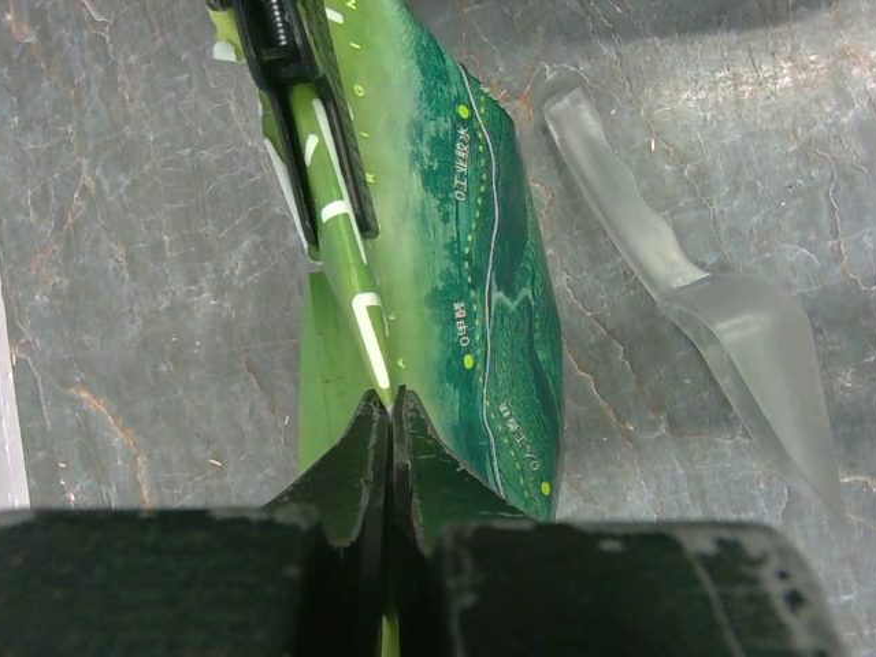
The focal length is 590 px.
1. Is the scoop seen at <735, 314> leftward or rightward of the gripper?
Right, as far as I can tell.
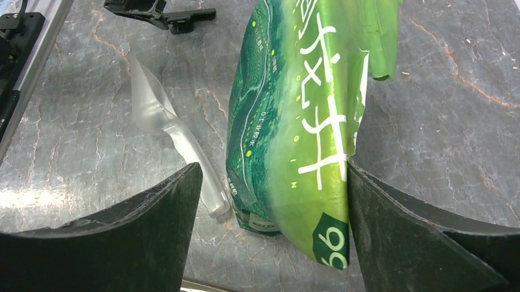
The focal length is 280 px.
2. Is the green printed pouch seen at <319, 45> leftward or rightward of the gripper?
Right, as far as I can tell.
